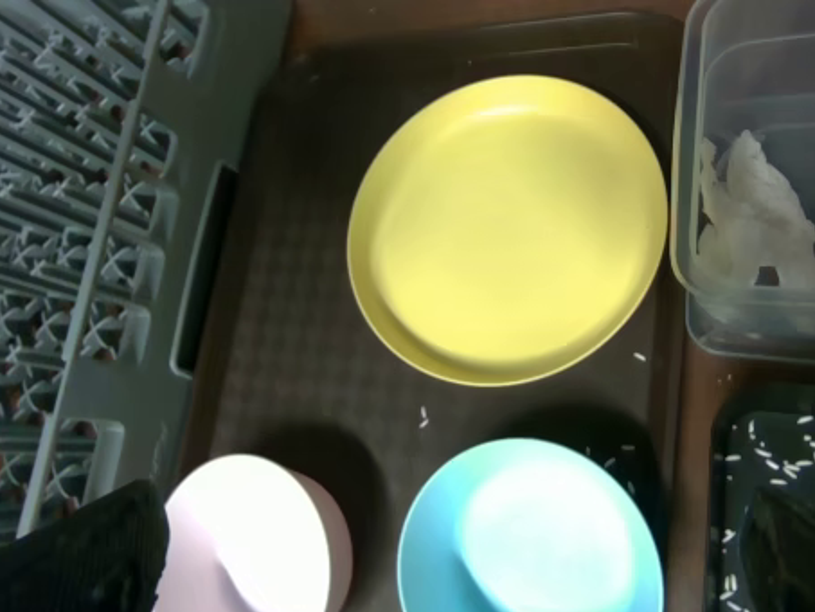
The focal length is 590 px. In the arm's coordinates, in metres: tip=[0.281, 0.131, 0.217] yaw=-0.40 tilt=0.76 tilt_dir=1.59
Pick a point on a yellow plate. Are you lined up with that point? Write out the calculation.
Yellow plate: pixel (510, 231)
Spot straight below the gripper: (603, 496)
Gap right in the image ≈ -0.047 m
Gap up in the image ≈ 0.149 m
Image right, in the arm's axes = (cos(yaw), sin(yaw)) = (cos(-0.40), sin(-0.40)) = (0.921, -0.389)
Image up, in the arm's axes = (-sin(yaw), cos(yaw)) = (0.389, 0.921)
Move = gap right × image right + gap up × image up = -0.047 × (0.921, -0.389) + 0.149 × (0.389, 0.921) = (0.015, 0.156) m
Goal = tip + move = (0.281, 0.131) + (0.015, 0.156) = (0.296, 0.287) m
Distance to move = √(0.015² + 0.156²) = 0.157 m
Lined up (within 0.02 m)? 0.157 ≥ 0.02, so no
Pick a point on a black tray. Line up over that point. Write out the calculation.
Black tray: pixel (772, 405)
Spot straight below the gripper: (603, 496)
Gap right in the image ≈ 0.080 m
Gap up in the image ≈ 0.042 m
Image right, in the arm's axes = (cos(yaw), sin(yaw)) = (cos(-0.40), sin(-0.40)) = (0.921, -0.389)
Image up, in the arm's axes = (-sin(yaw), cos(yaw)) = (0.389, 0.921)
Move = gap right × image right + gap up × image up = 0.080 × (0.921, -0.389) + 0.042 × (0.389, 0.921) = (0.090, 0.008) m
Goal = tip + move = (0.281, 0.131) + (0.090, 0.008) = (0.371, 0.139) m
Distance to move = √(0.090² + 0.008²) = 0.090 m
Lined up before the move (within 0.02 m)? 0.090 ≥ 0.02, so no
